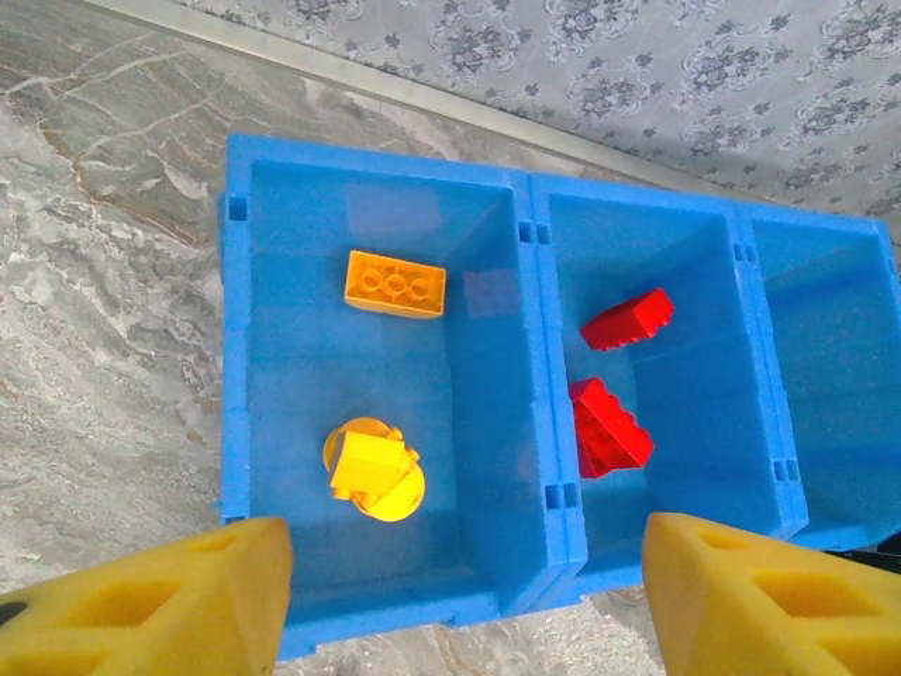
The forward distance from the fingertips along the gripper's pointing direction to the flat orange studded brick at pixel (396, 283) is 0.273 m.
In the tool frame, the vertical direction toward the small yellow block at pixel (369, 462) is down.
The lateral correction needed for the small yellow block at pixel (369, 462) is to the left.
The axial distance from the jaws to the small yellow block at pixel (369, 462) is 0.159 m.
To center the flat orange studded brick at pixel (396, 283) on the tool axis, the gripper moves 0.044 m left and 0.052 m down.
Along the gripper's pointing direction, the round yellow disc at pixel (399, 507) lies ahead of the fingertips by 0.172 m.
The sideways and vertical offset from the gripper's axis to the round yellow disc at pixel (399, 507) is 0.036 m left and 0.149 m down.
